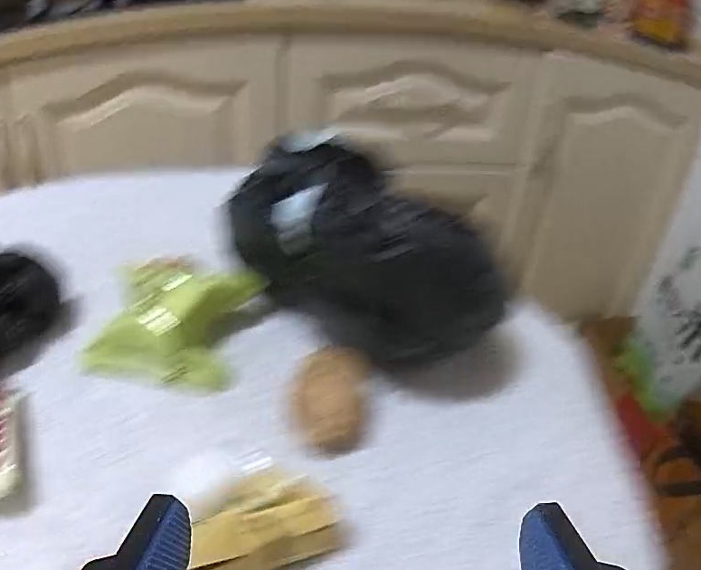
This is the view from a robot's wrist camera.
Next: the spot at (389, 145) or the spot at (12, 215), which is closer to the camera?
The spot at (12, 215).
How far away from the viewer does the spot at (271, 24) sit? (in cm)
72.1 cm.
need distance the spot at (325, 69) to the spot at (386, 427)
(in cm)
65.5 cm.
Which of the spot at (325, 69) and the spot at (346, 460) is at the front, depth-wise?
The spot at (346, 460).
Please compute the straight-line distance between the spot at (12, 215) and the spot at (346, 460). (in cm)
34.7 cm.
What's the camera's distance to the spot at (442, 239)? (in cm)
26.4 cm.
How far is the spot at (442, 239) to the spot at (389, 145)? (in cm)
64.9 cm.
